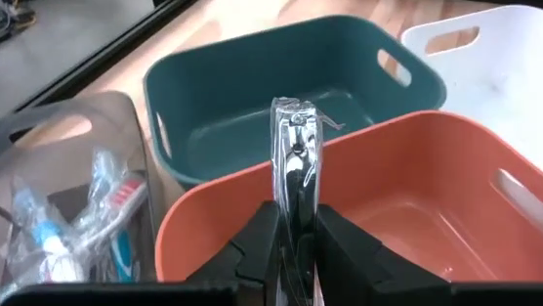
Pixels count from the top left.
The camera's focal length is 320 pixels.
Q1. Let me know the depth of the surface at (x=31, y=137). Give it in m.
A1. 0.256 m or so.

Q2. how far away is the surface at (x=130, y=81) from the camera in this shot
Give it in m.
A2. The camera is 0.378 m from the surface at (x=130, y=81).

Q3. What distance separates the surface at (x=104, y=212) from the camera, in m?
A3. About 0.216 m.

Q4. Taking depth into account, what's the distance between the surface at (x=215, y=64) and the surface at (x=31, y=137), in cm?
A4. Roughly 16.4 cm in a straight line.

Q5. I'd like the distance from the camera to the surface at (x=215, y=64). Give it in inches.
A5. Somewhere near 11.1 in.

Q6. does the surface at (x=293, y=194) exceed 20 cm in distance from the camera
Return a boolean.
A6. false

